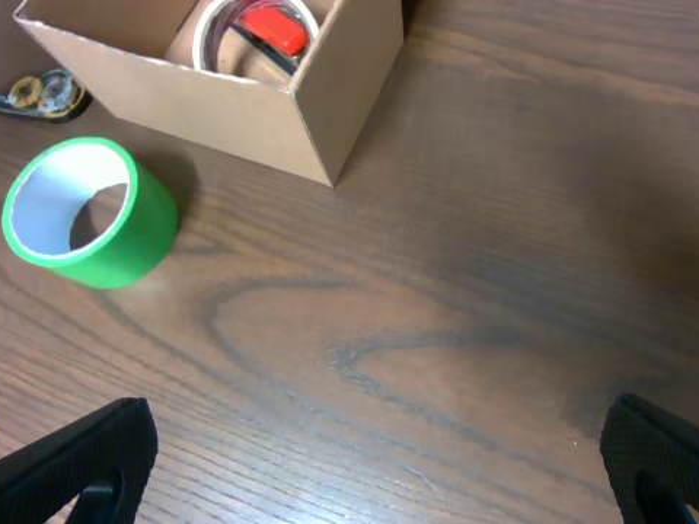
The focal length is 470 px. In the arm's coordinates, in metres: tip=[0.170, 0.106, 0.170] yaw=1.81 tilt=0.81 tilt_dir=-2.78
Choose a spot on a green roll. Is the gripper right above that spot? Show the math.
Green roll: pixel (86, 165)
Where the gripper would land: (417, 440)
Offset right in the picture ≈ -0.217 m
Offset up in the picture ≈ 0.169 m
Picture right, in the arm's axes = (cos(yaw), sin(yaw)) = (cos(1.81), sin(1.81)) = (-0.237, 0.972)
Picture up, in the arm's axes = (-sin(yaw), cos(yaw)) = (-0.972, -0.237)
Move = offset right × picture right + offset up × picture up = -0.217 × (-0.237, 0.972) + 0.169 × (-0.972, -0.237) = (-0.113, -0.251) m
Goal = tip + move = (0.170, 0.106) + (-0.113, -0.251) = (0.057, -0.145) m
Distance to move = √((-0.113)² + (-0.251)²) = 0.275 m
Lined up (within 0.02 m)? 0.275 ≥ 0.02, so no
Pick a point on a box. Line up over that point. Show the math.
Box: pixel (284, 124)
Where the gripper would land: (417, 440)
Offset right in the picture ≈ -0.066 m
Offset up in the picture ≈ 0.161 m
Picture right, in the arm's axes = (cos(yaw), sin(yaw)) = (cos(1.81), sin(1.81)) = (-0.237, 0.972)
Picture up, in the arm's axes = (-sin(yaw), cos(yaw)) = (-0.972, -0.237)
Move = offset right × picture right + offset up × picture up = -0.066 × (-0.237, 0.972) + 0.161 × (-0.972, -0.237) = (-0.141, -0.102) m
Goal = tip + move = (0.170, 0.106) + (-0.141, -0.102) = (0.029, 0.004) m
Distance to move = √((-0.141)² + (-0.102)²) = 0.174 m
Lined up before moving (within 0.02 m)? 0.174 ≥ 0.02, so no
